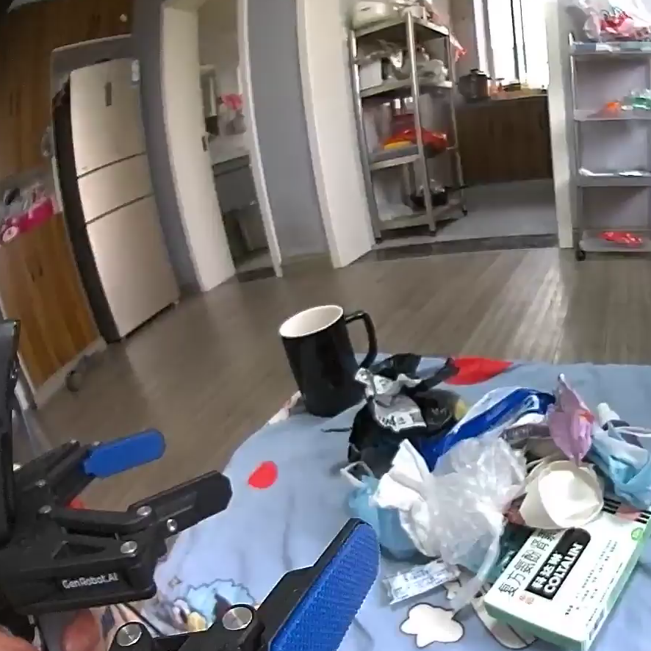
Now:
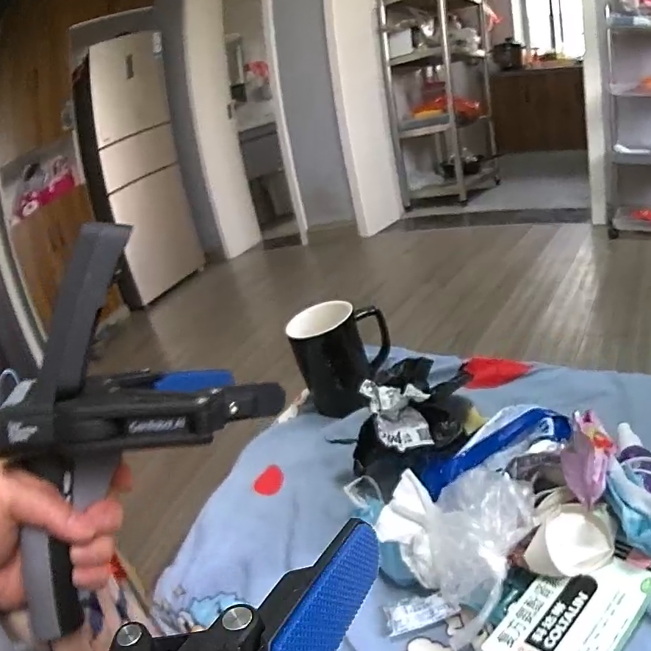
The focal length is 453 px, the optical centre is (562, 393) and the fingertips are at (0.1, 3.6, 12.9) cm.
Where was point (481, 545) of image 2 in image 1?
[478, 501]
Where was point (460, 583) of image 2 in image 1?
[459, 541]
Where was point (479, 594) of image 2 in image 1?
[477, 553]
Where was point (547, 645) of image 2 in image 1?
[547, 591]
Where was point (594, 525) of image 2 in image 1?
[583, 481]
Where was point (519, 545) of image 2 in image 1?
[513, 502]
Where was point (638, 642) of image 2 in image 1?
[633, 591]
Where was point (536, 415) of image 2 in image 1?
[521, 395]
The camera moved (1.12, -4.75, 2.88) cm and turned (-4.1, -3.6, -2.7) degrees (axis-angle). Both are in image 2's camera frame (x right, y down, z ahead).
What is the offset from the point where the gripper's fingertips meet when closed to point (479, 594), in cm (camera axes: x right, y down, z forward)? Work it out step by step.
Match in image 1: (477, 553)
Lens distortion: too large to triangulate
Depth ≈ 27.2 cm
Right of the camera ≈ -5.4 cm
Down from the camera ≈ 13.1 cm
Offset = (right, down, depth) - fingertips = (-5.4, 13.1, 27.2) - (0.1, 3.6, 12.9) = (-5.5, 9.5, 14.3) cm
Between the fingers? no
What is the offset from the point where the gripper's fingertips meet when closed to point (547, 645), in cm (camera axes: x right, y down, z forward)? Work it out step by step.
Match in image 1: (547, 591)
Lens distortion: too large to triangulate
Depth ≈ 24.2 cm
Right of the camera ≈ -0.9 cm
Down from the camera ≈ 15.1 cm
Offset = (right, down, depth) - fingertips = (-0.9, 15.1, 24.2) - (0.1, 3.6, 12.9) = (-1.0, 11.5, 11.3) cm
Between the fingers? no
